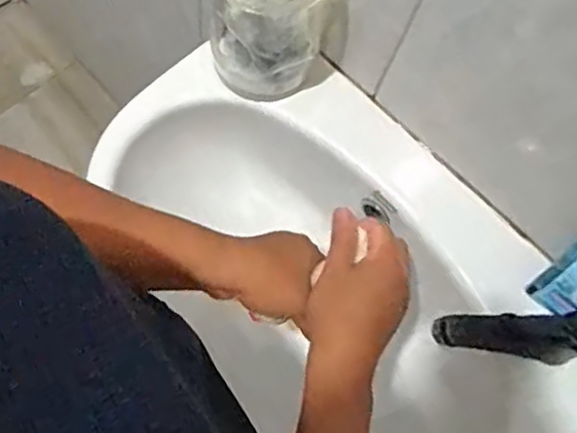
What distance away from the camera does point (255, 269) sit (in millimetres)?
449

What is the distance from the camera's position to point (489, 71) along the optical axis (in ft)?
1.525

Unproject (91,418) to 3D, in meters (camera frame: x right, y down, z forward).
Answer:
(-0.106, 0.106, 0.342)

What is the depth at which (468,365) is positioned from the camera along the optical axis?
0.592 metres

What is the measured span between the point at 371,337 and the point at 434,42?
0.219 m

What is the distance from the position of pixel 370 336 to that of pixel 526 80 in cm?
20.4

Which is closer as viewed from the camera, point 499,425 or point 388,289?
point 388,289

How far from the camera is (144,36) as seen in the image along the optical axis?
1.426 metres

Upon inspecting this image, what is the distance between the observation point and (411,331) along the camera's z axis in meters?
0.641

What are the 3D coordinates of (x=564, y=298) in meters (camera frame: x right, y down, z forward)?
(0.208, 0.059, 0.531)

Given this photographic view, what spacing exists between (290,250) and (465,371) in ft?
0.696

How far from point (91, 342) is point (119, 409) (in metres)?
0.039

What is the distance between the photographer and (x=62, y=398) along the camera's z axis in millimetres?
337

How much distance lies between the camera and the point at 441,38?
46.8cm

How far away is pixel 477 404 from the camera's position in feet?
1.853

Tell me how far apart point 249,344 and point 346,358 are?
18.9cm

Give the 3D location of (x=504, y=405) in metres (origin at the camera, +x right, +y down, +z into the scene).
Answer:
(0.165, 0.145, 0.551)

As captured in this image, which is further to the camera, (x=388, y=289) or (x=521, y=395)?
(x=521, y=395)

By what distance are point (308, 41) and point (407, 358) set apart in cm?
31.3

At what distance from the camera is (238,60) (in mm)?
542
